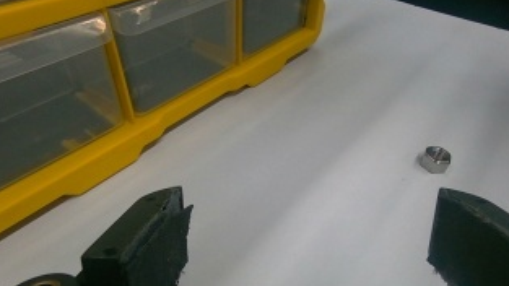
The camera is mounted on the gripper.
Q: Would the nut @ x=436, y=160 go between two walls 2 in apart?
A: yes
